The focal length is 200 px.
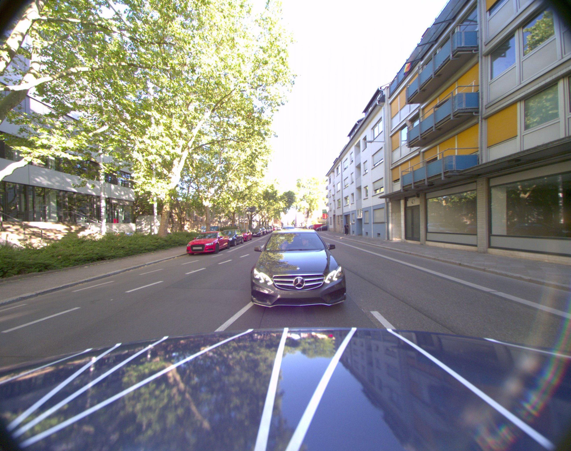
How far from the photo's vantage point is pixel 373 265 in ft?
26.9

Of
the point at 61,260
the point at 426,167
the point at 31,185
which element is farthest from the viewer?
the point at 31,185

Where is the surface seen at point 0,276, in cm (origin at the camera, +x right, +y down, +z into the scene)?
(-867, 147, 607)

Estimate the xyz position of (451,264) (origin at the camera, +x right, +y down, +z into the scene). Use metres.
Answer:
(6.51, 1.47, 7.93)

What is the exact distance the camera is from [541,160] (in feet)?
21.9

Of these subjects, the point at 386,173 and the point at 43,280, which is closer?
the point at 43,280

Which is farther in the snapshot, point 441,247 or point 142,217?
point 142,217

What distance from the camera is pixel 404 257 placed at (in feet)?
33.1

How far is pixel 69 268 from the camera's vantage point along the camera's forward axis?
796cm

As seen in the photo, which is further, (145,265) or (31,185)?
(31,185)

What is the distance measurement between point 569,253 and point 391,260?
5083 millimetres

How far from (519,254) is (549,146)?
387 centimetres

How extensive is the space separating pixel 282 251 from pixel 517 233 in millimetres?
16435

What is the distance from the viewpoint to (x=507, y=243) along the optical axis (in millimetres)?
8085

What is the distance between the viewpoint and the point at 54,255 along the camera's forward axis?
8254 millimetres

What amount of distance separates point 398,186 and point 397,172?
45.4 inches

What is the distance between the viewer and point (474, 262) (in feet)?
26.2

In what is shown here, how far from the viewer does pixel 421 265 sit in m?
8.29

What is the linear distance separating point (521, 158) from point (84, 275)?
15.9 meters

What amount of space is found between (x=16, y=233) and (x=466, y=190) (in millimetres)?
25002

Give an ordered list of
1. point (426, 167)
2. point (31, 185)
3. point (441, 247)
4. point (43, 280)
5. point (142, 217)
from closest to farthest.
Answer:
point (43, 280)
point (426, 167)
point (441, 247)
point (31, 185)
point (142, 217)

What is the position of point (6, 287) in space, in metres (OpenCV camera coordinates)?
(-8.41, 1.79, 6.03)

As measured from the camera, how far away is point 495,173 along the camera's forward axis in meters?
8.34
